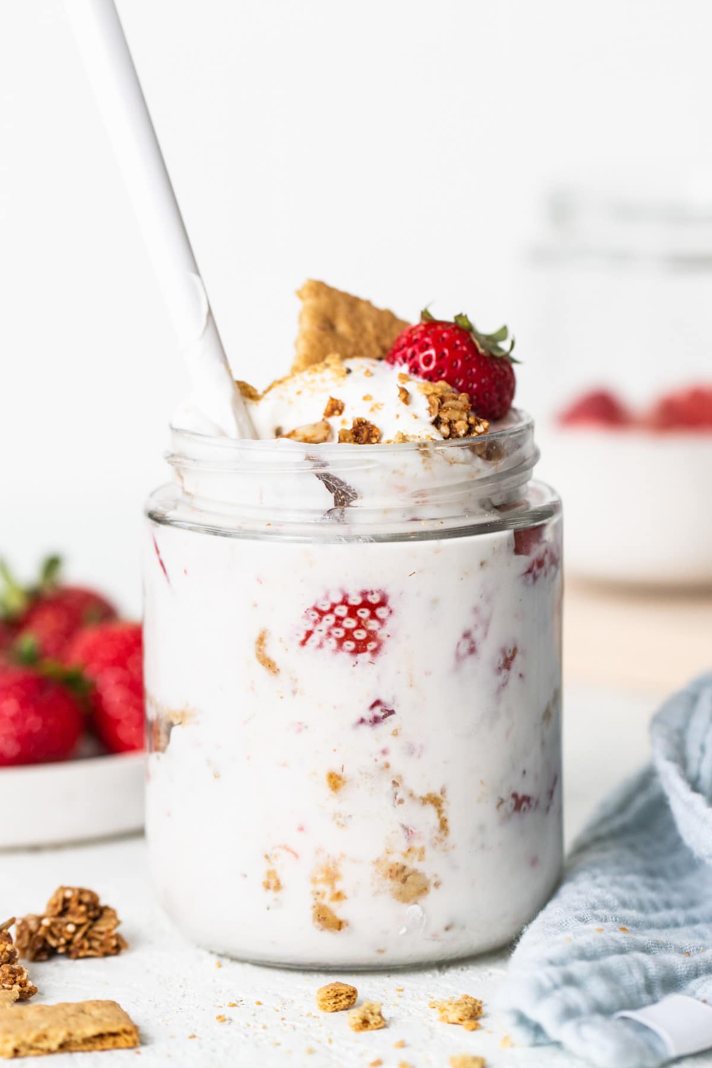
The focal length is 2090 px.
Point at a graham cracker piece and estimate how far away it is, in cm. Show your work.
Location: (340, 326)
Edge pixels: (299, 323), (403, 329)
Apparent span = √((403 − 299)² + (329 − 323)²) = 104 px
Real span ≈ 2.2 cm
Distance = focal length × real span ÷ apparent span = 2090 × 2.2 ÷ 104 = 44.2 cm
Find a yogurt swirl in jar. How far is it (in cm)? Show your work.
Location: (353, 685)
Edge pixels: (353, 966), (362, 364)
Apparent span = √((362 − 353)² + (966 − 364)²) = 602 px
Real span ≈ 11.7 cm
Distance = focal length × real span ÷ apparent span = 2090 × 11.7 ÷ 602 = 40.6 cm
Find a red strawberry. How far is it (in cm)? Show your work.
Location: (113, 680)
Edge pixels: (101, 623), (126, 751)
Apparent span = √((126 − 101)² + (751 − 623)²) = 130 px
Real span ≈ 3.3 cm
Distance = focal length × real span ÷ apparent span = 2090 × 3.3 ÷ 130 = 53.1 cm
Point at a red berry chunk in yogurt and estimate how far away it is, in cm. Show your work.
Location: (349, 623)
Edge pixels: (302, 635), (392, 613)
Apparent span = √((392 − 302)² + (635 − 613)²) = 93 px
Real span ≈ 1.8 cm
Distance = focal length × real span ÷ apparent span = 2090 × 1.8 ÷ 93 = 40.5 cm
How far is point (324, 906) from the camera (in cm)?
40.6
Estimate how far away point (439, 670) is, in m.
0.400
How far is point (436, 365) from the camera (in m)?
0.412
